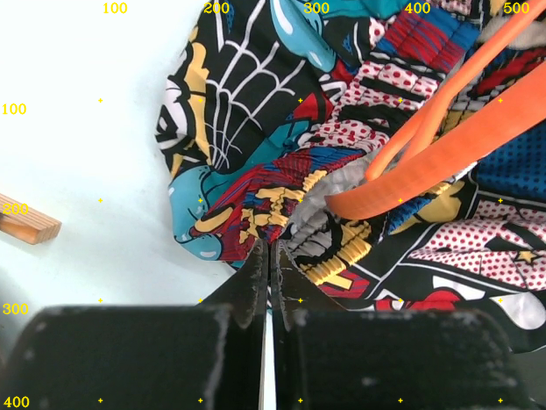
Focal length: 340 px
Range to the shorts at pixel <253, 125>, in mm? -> Roughly 208 millimeters.
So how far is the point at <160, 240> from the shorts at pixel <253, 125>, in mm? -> That's roughly 105 millimeters.
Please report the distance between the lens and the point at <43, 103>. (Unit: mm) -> Looks like 228 millimeters.
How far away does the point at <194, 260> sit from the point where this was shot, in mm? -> 242 millimeters from the camera.
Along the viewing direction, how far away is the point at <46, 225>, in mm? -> Its depth is about 227 millimeters.
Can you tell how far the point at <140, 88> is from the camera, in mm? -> It's 225 millimeters away.
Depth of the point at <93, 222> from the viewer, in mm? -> It's 240 millimeters away.
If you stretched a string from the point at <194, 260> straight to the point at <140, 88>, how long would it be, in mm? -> Just about 121 millimeters.
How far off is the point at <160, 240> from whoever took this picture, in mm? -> Maybe 240 millimeters.
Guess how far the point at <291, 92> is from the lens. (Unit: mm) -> I'd estimate 198 millimeters.
